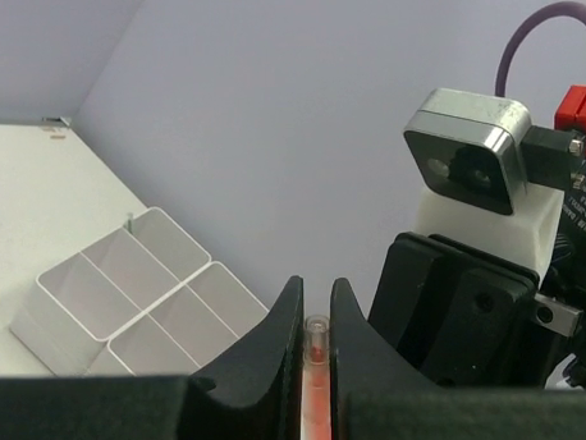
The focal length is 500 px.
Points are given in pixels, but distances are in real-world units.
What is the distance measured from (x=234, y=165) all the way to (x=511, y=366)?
0.694 meters

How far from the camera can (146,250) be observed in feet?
1.862

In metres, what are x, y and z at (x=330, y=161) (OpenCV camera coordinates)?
(0.060, -0.090, 0.776)

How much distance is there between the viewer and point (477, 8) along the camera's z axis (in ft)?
2.192

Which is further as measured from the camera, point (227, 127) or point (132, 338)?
point (227, 127)

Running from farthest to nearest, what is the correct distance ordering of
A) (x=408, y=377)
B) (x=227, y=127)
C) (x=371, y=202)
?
(x=227, y=127) > (x=371, y=202) > (x=408, y=377)

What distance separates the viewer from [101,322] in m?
0.543

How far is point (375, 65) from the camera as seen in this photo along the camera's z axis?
2.402 feet

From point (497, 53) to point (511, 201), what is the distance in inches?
22.61

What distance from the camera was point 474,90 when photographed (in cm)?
68.2

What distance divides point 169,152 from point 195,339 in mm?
419

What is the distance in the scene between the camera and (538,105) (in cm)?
65.4

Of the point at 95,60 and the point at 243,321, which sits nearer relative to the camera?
the point at 243,321

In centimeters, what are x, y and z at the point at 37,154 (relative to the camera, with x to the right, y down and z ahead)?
(-37.8, -9.8, 78.4)

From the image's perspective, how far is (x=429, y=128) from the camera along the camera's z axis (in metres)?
0.177

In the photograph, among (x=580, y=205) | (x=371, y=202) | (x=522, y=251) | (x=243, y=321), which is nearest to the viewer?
(x=522, y=251)

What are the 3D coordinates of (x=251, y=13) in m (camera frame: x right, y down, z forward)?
(-0.063, -0.323, 0.798)

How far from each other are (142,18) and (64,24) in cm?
13.2

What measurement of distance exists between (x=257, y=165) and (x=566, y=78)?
47.2 centimetres

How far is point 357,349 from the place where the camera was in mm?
89

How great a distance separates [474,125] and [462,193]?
3.3cm

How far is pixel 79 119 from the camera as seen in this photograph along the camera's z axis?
0.949 m
